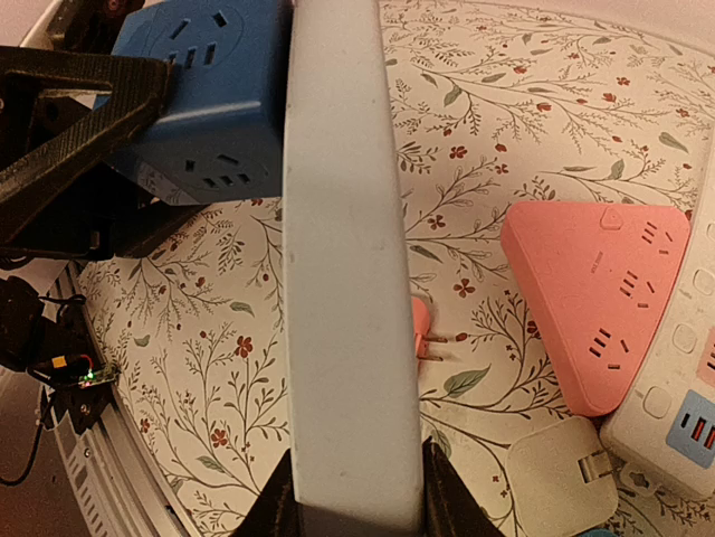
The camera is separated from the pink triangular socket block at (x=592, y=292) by 7.3 inches.
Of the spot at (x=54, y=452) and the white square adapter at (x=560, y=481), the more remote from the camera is the spot at (x=54, y=452).
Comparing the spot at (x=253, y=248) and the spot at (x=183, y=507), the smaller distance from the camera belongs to the spot at (x=183, y=507).
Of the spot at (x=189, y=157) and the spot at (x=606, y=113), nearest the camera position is the spot at (x=189, y=157).
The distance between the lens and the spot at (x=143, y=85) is 3.1 inches.
